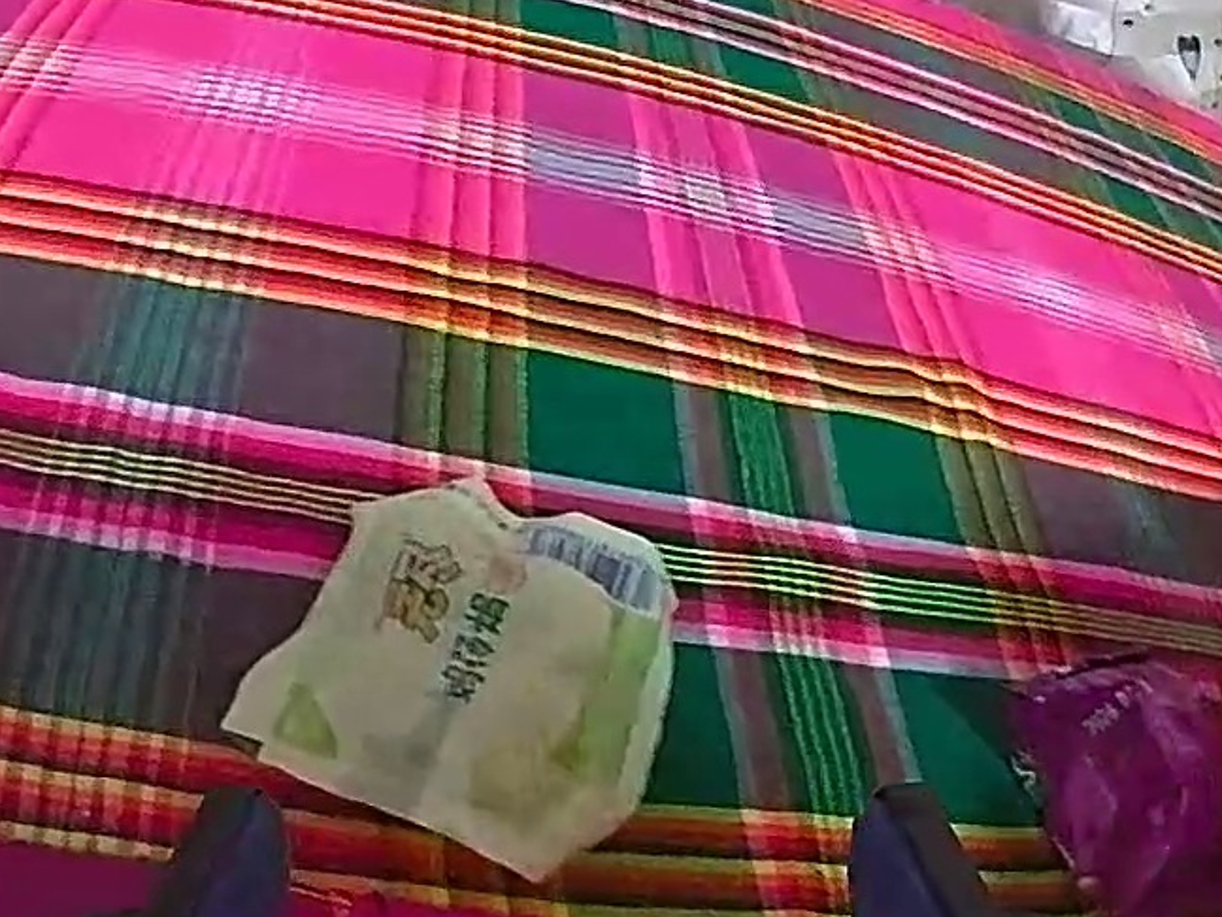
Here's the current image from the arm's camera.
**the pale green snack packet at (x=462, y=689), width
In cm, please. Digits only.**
6.2

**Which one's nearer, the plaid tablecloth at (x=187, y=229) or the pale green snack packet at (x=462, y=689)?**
pale green snack packet

